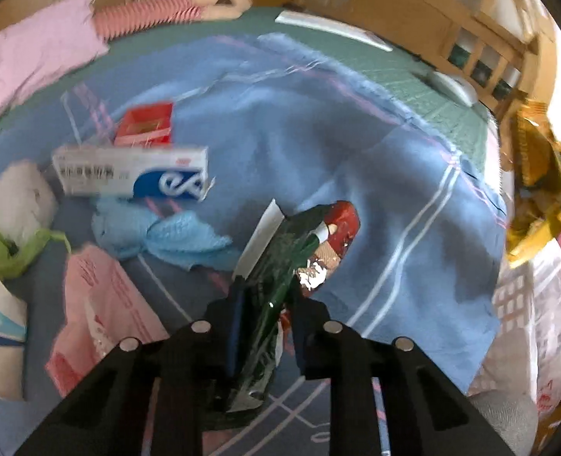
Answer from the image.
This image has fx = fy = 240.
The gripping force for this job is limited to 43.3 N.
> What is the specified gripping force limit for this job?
43.3 N
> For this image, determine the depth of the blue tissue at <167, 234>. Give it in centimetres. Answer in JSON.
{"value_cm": 13.6}
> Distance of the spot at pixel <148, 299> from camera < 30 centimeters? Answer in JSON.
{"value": true}
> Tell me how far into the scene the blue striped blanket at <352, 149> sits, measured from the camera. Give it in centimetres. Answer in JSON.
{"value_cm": 23.5}
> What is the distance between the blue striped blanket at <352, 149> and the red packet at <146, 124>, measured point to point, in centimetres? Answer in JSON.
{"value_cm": 21.0}
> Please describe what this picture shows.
Black gripper fingers are positioned at a dark, crumpled wrapper on blue fabric, with a small red item, a white-and-blue packet, and pieces of crumpled blue and pink material nearby.
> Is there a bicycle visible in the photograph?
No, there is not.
